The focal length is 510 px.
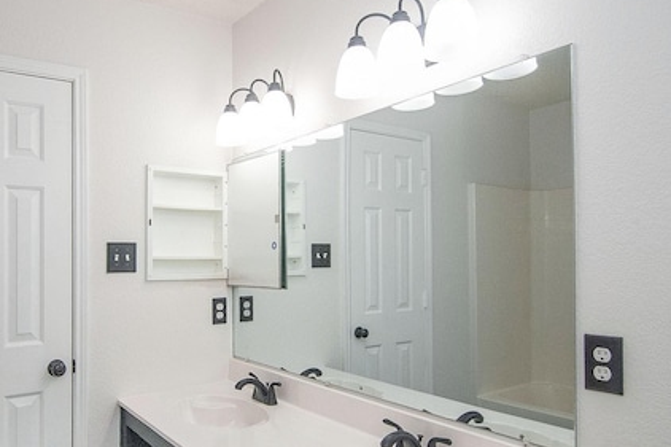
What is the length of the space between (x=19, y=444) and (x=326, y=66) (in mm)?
1854

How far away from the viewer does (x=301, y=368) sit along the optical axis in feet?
6.47

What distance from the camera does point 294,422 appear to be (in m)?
1.77

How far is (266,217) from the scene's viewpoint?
2137 mm

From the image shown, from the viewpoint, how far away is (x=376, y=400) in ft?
5.43

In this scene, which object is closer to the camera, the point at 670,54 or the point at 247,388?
the point at 670,54

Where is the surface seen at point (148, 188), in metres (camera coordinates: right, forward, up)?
(-0.82, 2.16, 0.15)

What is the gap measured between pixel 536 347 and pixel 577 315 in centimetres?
13

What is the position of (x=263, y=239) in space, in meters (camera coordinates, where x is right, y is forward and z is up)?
(-0.31, 2.14, -0.07)

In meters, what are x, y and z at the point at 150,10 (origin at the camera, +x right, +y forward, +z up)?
(-0.82, 2.25, 0.94)

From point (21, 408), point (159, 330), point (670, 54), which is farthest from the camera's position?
point (159, 330)

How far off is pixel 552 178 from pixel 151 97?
5.46ft

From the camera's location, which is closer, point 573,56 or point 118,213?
point 573,56

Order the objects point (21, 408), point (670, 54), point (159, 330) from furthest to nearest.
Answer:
point (159, 330) → point (21, 408) → point (670, 54)

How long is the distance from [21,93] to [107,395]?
126 centimetres

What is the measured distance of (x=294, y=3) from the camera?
2.14 meters

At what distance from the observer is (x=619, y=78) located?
4.02ft

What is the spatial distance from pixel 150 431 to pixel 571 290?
4.77 ft

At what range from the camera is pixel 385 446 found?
1380mm

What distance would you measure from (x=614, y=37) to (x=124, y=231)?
5.83 ft

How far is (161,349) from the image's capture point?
7.05 ft

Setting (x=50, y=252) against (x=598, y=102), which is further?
(x=50, y=252)

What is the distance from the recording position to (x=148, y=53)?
2232 millimetres
